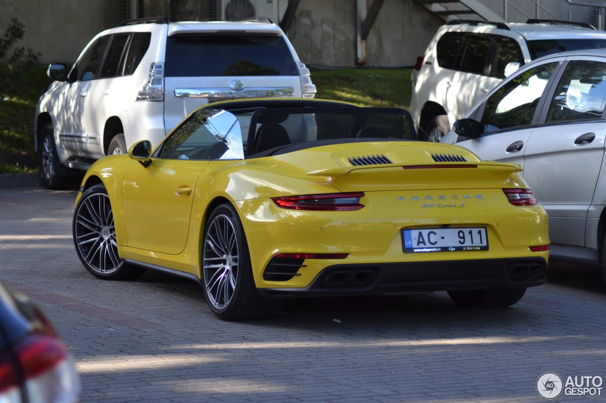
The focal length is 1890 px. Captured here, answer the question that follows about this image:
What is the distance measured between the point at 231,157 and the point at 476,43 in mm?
14567

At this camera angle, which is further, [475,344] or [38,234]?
[38,234]

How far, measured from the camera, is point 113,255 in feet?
48.5

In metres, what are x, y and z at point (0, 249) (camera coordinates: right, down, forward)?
(-2.79, 0.45, 17.37)

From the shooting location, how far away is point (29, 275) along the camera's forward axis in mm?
14891

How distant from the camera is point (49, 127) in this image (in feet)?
88.5

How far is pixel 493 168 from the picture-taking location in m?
11.3

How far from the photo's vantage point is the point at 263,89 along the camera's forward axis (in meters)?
21.0

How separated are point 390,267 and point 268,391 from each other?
2.13m

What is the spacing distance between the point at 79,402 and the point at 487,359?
18.9ft

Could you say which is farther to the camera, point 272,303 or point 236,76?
point 236,76

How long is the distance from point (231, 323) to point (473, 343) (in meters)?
1.70

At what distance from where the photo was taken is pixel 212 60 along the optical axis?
68.4 ft

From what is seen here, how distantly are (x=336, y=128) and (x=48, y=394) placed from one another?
8673 millimetres

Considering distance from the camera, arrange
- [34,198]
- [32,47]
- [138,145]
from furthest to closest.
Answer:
1. [32,47]
2. [34,198]
3. [138,145]

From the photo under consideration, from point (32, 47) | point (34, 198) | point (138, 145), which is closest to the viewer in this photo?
point (138, 145)

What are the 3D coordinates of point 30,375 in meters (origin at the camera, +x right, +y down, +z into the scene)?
(-0.56, 0.36, 3.86)

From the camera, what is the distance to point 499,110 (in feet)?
51.2

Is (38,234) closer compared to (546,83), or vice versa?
(546,83)

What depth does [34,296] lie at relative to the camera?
13.2 m

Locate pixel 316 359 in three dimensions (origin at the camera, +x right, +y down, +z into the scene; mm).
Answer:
(73, 830, 9898)

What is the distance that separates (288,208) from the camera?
1068 centimetres

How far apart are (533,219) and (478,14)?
36619mm
